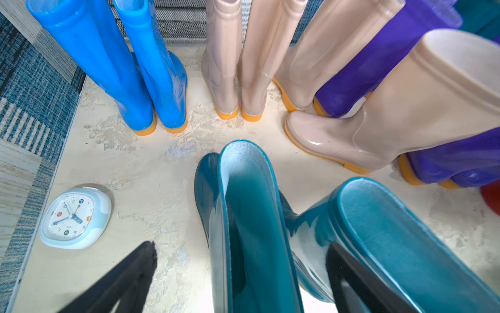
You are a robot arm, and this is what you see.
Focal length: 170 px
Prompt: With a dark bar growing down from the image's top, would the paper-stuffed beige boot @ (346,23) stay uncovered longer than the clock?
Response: no

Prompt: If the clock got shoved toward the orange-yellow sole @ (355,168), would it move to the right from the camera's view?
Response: yes

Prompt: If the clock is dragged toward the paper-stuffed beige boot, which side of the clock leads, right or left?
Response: right

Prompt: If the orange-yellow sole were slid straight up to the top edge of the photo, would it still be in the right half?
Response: yes

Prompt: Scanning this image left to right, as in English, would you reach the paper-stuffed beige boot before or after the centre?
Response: after

